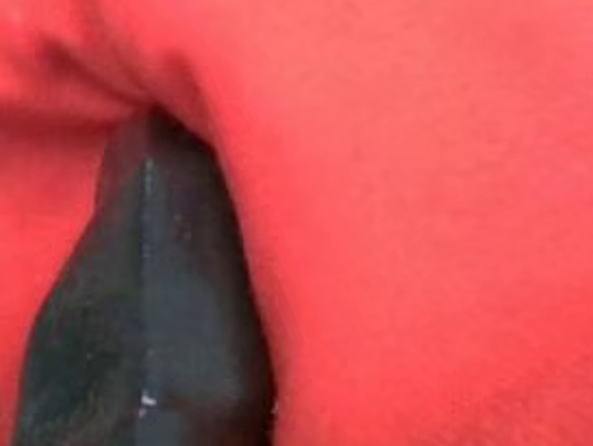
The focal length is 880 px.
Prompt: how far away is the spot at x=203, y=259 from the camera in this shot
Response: roughly 6.1cm

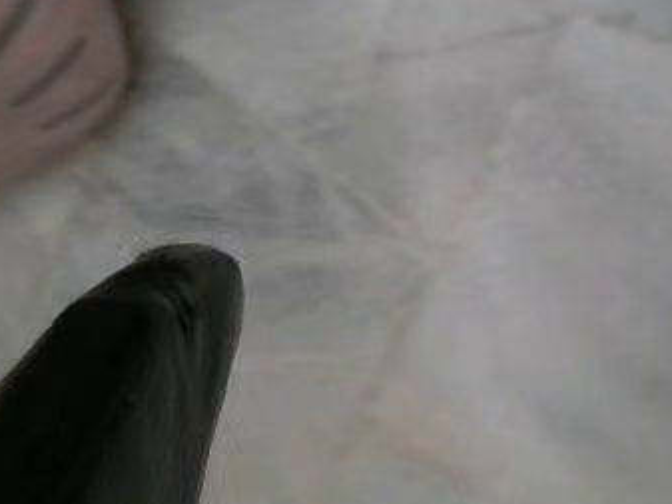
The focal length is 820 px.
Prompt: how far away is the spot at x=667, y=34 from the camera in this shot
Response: roughly 55.4cm

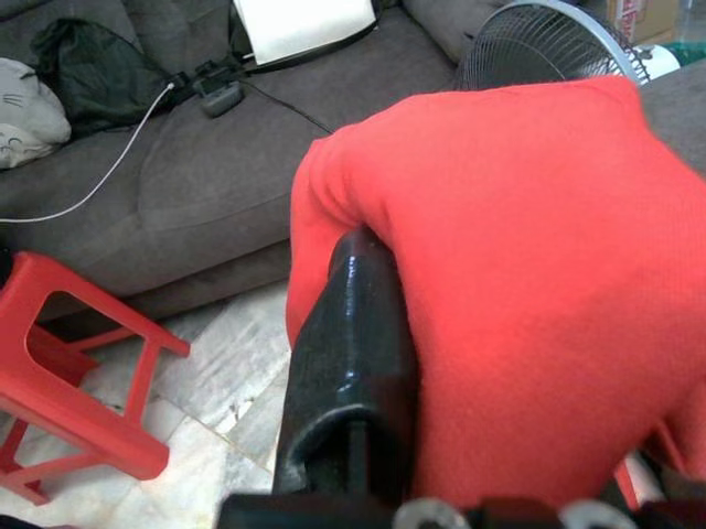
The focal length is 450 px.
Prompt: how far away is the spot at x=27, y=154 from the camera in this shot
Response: roughly 101.8cm

